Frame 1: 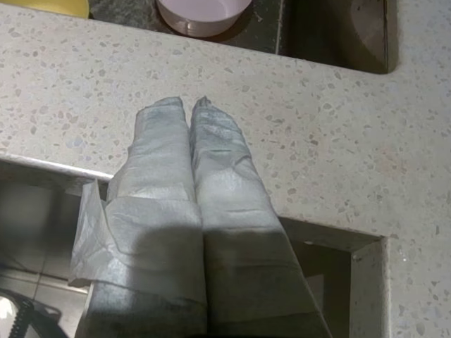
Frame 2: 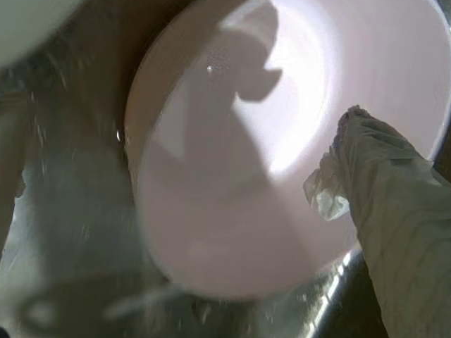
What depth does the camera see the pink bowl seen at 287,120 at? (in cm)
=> 20.6
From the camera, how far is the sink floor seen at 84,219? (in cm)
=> 17.9
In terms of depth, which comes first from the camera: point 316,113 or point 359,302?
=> point 316,113
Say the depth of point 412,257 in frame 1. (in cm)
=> 25.2
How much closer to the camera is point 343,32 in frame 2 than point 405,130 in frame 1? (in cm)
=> 9.1
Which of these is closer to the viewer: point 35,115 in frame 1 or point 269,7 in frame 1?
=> point 35,115 in frame 1
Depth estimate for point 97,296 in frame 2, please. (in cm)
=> 19.7
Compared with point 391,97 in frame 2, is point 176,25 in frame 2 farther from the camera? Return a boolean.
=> false
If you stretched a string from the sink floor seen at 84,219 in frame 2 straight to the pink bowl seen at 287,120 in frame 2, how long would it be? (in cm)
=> 9.7
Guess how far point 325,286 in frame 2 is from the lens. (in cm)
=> 28.3
